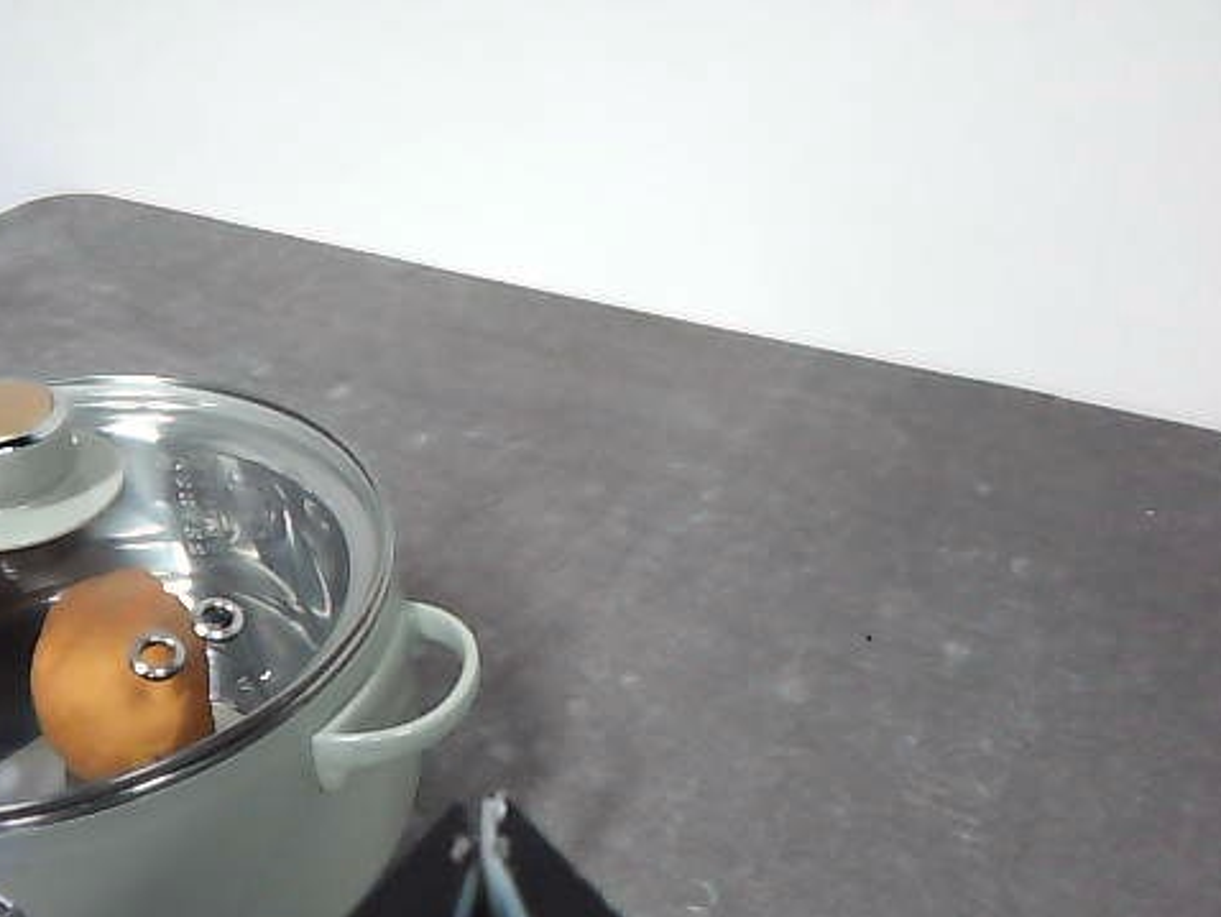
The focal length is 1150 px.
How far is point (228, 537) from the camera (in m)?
0.477
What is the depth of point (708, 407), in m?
0.734
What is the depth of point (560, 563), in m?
0.612
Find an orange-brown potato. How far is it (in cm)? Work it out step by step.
Position in the image: (113, 721)
Endpoints: (34, 698), (199, 644)
Apparent span = √((199 − 34)² + (698 − 644)²) = 174 px
Real span ≈ 6.0 cm
Distance = focal length × real span / apparent span = 1150 × 6.0 / 174 = 39.7 cm
